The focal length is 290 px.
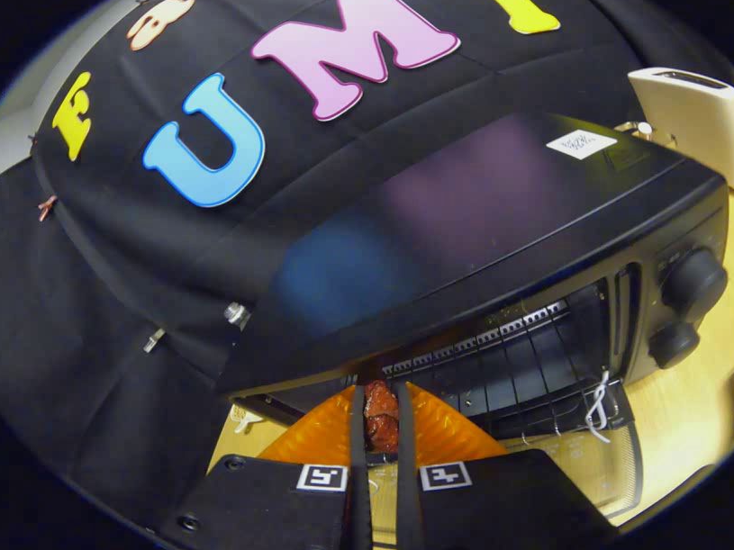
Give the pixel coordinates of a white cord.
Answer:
(597, 408)

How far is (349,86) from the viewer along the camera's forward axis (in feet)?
1.532

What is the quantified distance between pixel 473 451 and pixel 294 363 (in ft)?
0.368

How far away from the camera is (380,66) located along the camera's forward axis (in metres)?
0.433

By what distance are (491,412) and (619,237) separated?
214 millimetres

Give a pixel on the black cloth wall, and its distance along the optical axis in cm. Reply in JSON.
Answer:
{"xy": [154, 292], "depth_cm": 74.5}

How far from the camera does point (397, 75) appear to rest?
1.455 feet

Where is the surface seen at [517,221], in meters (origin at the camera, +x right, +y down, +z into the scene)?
(0.069, -0.028, 0.122)

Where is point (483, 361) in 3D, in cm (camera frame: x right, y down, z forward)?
(11.6, 10.0, 26.9)

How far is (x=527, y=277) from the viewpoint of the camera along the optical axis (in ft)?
0.322

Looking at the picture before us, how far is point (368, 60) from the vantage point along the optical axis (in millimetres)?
426

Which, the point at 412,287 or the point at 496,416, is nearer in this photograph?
the point at 412,287

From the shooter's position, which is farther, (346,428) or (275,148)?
(275,148)

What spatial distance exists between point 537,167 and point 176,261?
872 millimetres

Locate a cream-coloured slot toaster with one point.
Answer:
[702,122]

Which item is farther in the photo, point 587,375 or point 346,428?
point 587,375

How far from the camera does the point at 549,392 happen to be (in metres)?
0.196

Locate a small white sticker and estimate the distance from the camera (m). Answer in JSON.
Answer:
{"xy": [581, 144], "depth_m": 0.126}

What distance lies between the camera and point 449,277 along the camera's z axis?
12.7 centimetres

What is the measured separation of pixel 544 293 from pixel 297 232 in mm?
643

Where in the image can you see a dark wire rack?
(513, 365)

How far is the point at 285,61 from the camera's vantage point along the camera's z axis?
43.1 centimetres

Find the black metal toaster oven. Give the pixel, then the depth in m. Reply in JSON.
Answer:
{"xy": [495, 229], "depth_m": 0.128}
